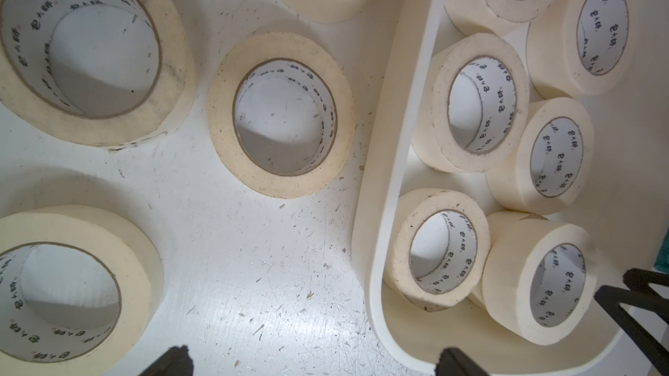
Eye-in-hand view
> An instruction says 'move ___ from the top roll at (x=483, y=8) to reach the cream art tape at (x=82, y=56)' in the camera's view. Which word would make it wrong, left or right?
Right.
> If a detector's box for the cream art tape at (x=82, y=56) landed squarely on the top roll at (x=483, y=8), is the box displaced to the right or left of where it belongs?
Right.
